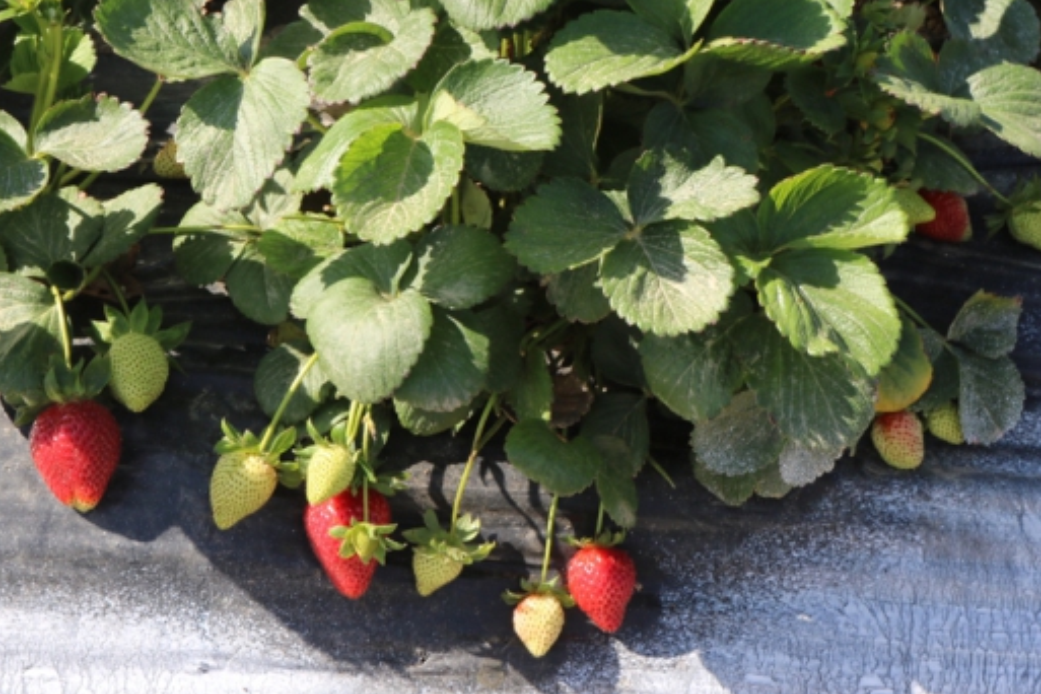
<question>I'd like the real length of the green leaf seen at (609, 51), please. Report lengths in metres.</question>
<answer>roughly 0.057 meters</answer>
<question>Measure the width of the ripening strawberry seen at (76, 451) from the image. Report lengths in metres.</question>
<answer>roughly 0.036 meters</answer>
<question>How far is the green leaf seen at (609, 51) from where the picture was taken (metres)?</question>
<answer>roughly 0.750 meters</answer>
